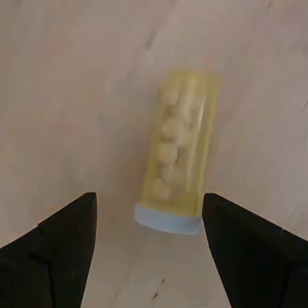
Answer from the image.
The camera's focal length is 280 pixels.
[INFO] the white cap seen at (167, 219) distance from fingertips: 1.0 centimeters
